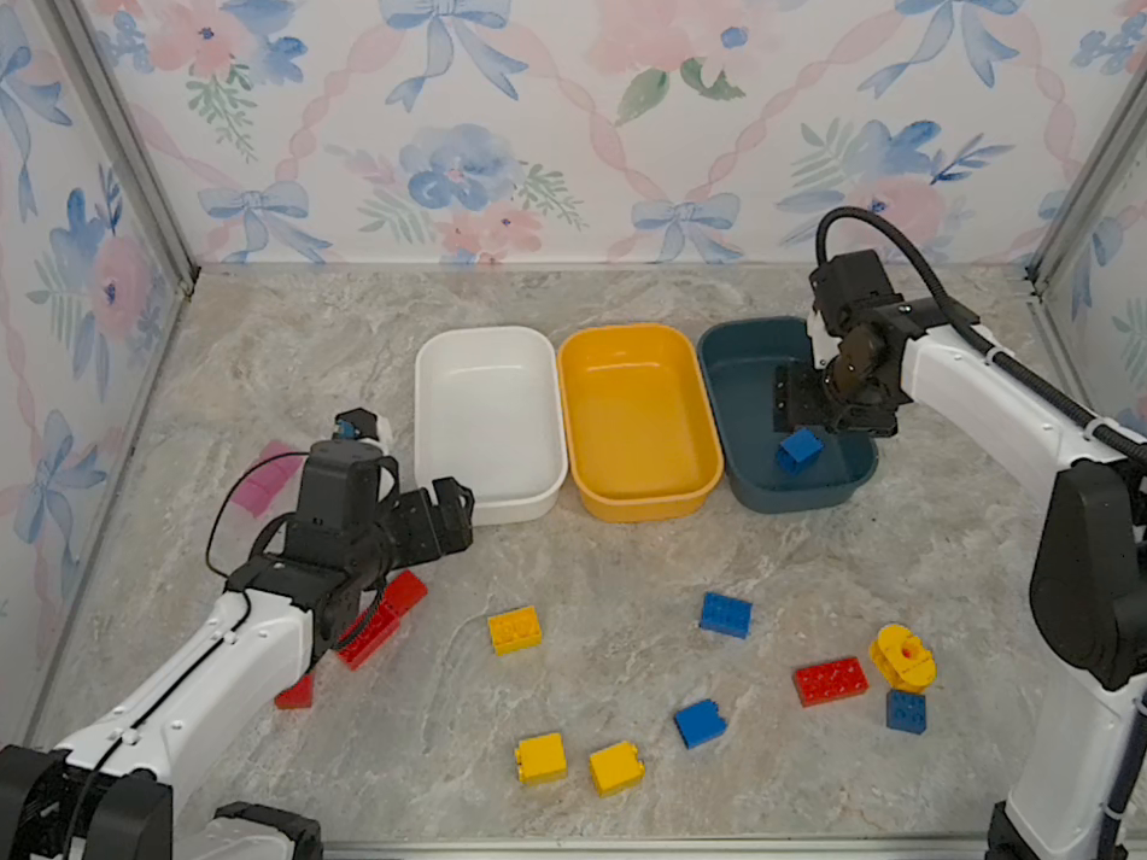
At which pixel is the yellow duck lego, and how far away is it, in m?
(897, 653), 0.872 m
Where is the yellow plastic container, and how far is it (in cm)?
(638, 411), 107.0 cm
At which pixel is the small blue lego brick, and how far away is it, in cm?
(907, 711), 84.6 cm
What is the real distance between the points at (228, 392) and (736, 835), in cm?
74.6
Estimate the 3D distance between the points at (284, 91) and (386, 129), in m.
0.125
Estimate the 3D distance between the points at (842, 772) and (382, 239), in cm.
84.2
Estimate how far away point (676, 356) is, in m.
1.080
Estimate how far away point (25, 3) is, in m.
0.916
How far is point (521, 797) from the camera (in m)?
0.813
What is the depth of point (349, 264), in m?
1.252
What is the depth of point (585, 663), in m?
0.891
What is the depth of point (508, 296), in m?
1.207
